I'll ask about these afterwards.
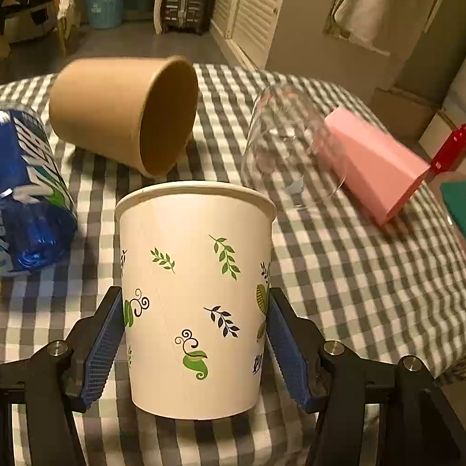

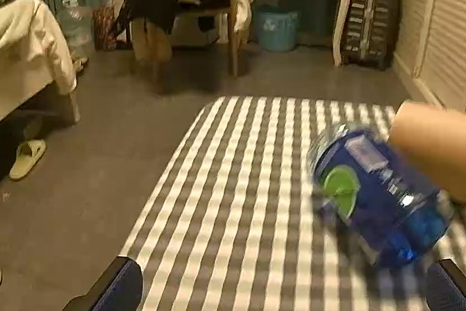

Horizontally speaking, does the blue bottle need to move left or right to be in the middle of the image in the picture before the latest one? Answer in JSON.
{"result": "right"}
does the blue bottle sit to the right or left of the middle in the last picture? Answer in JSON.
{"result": "right"}
